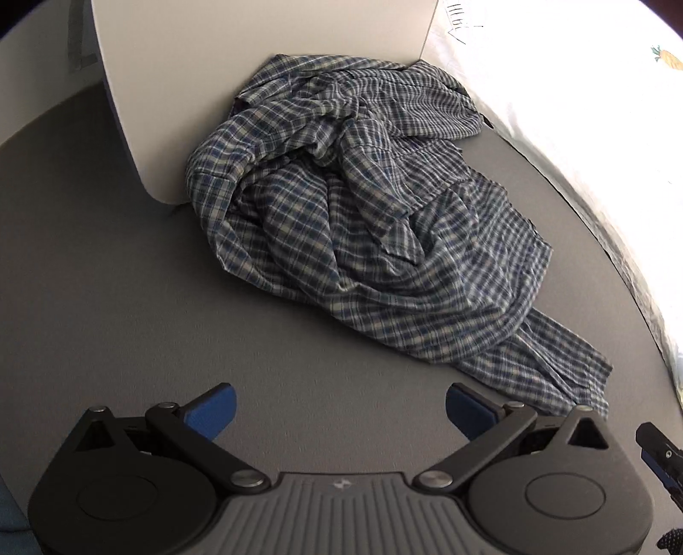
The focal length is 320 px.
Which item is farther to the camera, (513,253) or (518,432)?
(513,253)

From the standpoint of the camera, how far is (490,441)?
0.234ft

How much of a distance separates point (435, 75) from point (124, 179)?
0.370 metres

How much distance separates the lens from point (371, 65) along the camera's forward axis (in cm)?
24.1

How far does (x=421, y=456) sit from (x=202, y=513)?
0.181 metres

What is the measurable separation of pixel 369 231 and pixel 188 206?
14.3cm

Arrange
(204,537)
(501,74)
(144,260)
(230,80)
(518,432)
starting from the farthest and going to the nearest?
(501,74) > (144,260) > (230,80) > (518,432) > (204,537)

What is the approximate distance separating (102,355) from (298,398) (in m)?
0.138

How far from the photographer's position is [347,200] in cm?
20.7

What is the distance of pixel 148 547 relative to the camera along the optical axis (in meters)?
0.034

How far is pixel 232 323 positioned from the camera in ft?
0.654

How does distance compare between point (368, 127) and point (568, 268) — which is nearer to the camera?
point (368, 127)

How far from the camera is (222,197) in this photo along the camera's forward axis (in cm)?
17.7

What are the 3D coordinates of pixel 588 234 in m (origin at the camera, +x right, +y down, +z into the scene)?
(0.351, -0.103, 0.342)

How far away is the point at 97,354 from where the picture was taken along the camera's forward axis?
0.550ft

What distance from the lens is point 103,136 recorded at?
8.93 inches

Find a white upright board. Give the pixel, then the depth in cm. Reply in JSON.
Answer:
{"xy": [214, 86], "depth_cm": 15.9}

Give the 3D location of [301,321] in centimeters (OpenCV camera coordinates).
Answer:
(-2.6, 1.0, 21.1)

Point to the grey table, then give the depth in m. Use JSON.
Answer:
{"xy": [128, 299], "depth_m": 0.186}
